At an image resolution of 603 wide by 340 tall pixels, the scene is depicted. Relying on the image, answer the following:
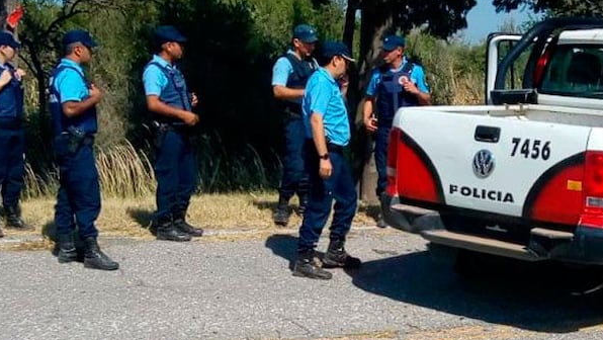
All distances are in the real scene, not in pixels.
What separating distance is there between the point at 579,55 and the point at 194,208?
3.92m

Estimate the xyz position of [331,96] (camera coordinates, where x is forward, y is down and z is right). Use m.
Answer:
(8.01, -0.53, 0.21)

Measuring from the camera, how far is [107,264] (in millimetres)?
8411

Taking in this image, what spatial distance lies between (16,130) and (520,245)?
4667 millimetres

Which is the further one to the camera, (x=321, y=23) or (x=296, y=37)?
(x=321, y=23)

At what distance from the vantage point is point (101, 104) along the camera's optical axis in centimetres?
1503

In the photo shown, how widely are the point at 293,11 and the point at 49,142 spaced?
4.90 meters

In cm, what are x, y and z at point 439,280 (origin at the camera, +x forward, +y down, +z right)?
(838, 83, 104)

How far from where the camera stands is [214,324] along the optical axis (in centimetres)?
705

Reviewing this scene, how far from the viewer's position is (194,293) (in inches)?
306

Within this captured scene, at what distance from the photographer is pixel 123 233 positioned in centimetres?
975

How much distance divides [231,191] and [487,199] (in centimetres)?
647

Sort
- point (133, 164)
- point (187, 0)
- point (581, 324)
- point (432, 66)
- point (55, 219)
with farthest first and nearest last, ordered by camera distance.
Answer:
1. point (432, 66)
2. point (187, 0)
3. point (133, 164)
4. point (55, 219)
5. point (581, 324)

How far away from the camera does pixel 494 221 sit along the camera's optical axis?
707 cm

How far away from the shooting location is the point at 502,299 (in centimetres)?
788

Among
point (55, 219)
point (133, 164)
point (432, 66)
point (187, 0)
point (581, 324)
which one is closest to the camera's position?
point (581, 324)

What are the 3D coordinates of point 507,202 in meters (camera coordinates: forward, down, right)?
(6.90, 0.20, 1.28)

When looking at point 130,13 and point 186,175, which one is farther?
point 130,13

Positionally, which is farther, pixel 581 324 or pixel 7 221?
pixel 7 221

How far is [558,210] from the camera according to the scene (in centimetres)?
663

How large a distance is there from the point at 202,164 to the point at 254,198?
3090mm

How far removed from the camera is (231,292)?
783cm

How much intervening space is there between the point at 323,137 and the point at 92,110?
5.94ft
